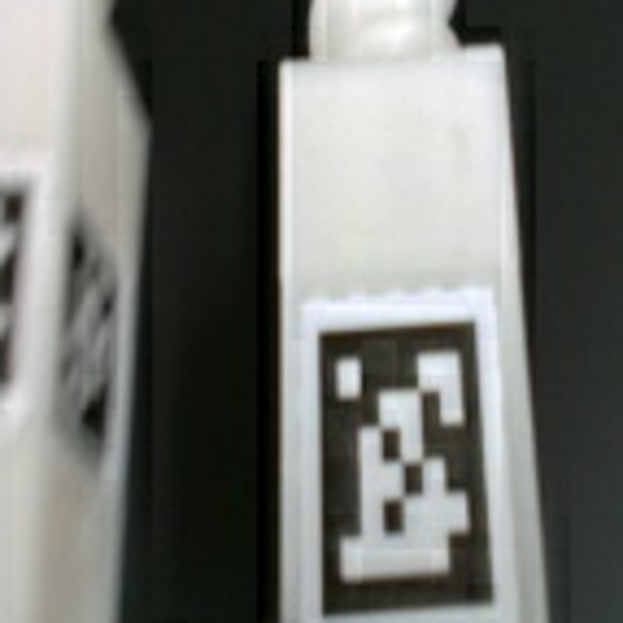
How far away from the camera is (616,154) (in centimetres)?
14.2

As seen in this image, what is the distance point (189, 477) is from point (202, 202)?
0.108ft

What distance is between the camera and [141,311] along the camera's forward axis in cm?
14.3

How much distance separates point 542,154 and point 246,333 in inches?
2.58

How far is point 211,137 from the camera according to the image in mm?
150

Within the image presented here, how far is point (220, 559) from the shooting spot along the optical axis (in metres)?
0.131

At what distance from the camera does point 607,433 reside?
5.14 inches

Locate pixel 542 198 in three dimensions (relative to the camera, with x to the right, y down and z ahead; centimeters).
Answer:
(4.8, -1.3, 14.1)

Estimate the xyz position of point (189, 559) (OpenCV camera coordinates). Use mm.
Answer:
(-23, 26, 132)

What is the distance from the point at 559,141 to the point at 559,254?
1.5cm

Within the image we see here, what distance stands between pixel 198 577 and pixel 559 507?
2.72 inches

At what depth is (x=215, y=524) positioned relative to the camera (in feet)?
0.435

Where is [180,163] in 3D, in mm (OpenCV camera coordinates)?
(-27, -18, 149)

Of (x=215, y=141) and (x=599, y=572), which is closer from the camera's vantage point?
(x=599, y=572)

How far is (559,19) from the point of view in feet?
0.488

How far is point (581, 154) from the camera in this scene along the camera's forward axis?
142mm

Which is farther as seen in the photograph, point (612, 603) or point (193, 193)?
point (193, 193)

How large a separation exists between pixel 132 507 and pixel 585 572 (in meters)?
0.086

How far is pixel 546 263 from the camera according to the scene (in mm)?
138

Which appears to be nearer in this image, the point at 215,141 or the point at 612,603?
the point at 612,603

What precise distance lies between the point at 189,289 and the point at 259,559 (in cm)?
3.5
